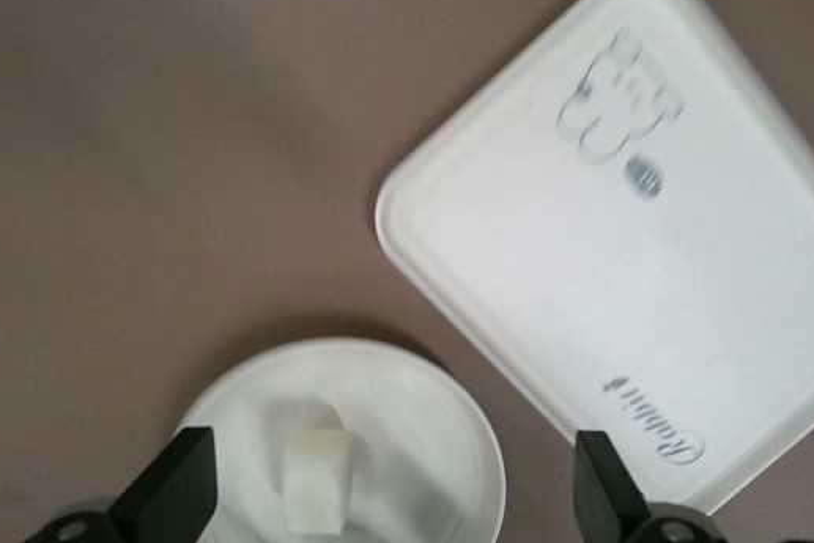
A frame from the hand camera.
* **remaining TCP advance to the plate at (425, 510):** 0.21 m.
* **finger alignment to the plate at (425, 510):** 0.01 m right, 0.13 m down.
